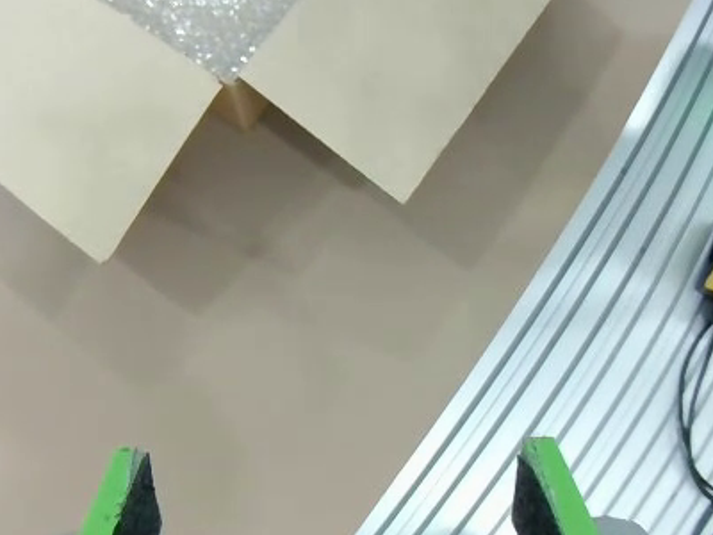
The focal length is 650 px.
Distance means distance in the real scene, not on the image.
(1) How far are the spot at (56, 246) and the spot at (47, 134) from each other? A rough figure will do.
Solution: 4 inches
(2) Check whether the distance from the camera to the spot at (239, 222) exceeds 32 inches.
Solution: No
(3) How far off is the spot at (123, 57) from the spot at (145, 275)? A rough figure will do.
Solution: 6 inches
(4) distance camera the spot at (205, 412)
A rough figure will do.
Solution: 17 inches
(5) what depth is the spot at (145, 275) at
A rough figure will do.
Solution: 17 inches
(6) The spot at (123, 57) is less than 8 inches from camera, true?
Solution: No
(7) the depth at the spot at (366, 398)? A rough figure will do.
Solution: 17 inches
